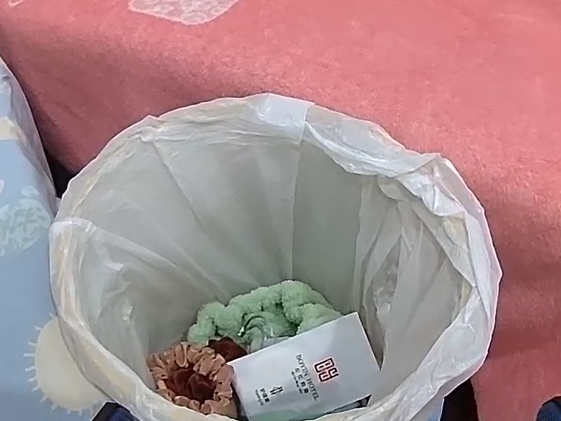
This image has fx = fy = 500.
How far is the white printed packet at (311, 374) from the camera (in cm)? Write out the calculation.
True size ≈ 11.3 cm
Edges: (238, 404), (372, 350)
Apparent size = √((372 − 238)² + (404 − 350)²) = 144 px
Distance = focal length × true size / apparent size = 500 × 11.3 / 144 = 39.2 cm
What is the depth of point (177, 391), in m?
0.358
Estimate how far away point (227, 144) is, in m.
0.350
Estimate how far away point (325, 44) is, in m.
0.386
